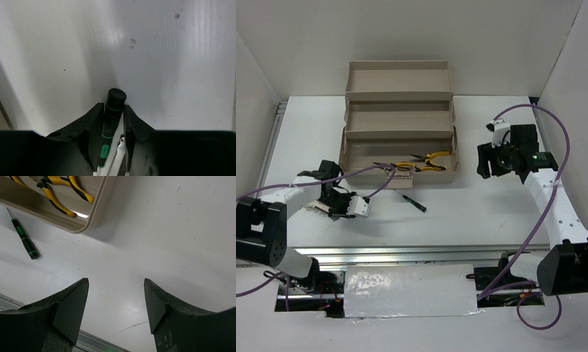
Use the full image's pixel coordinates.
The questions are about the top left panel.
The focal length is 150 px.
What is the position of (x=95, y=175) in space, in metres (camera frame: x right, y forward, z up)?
(-0.028, 0.188, -0.111)

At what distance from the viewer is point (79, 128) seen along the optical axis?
84mm

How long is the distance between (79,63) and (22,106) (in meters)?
0.083

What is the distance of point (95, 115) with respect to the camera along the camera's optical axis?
0.360 feet

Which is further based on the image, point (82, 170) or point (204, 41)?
point (204, 41)

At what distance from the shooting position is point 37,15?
12.8 cm

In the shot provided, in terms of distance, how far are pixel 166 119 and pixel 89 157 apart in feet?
0.301

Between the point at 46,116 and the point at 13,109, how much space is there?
1.51 inches

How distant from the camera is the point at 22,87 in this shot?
15.4cm

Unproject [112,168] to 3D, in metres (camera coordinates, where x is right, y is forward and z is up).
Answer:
(-0.006, 0.178, -0.096)

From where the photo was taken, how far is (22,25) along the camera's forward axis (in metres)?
0.132

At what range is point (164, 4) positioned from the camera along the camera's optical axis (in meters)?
0.116

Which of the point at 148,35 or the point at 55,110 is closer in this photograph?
the point at 148,35

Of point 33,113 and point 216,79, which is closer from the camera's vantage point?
point 216,79

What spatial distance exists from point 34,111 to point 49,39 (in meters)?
0.081

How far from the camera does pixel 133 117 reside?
105mm

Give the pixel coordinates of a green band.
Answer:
(104,151)

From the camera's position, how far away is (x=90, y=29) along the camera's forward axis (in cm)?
12.8
